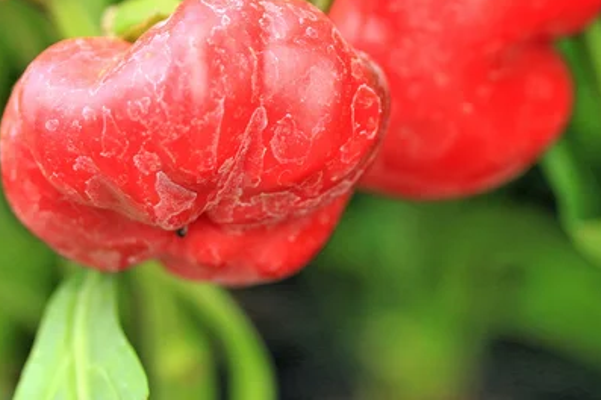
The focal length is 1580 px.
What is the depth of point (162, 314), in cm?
36.6
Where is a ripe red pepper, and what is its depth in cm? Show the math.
Position in the image: (196, 140)
Opposite edges: (2, 176), (386, 106)
Size in pixels = sqrt((386 - 2)^2 + (176 - 106)^2) = 390 px
Real size ≈ 7.0 cm
Depth = focal length * real size / size in pixels = 1580 * 7.0 / 390 = 28.4 cm
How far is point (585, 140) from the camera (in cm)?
39.0
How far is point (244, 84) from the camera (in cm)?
27.7
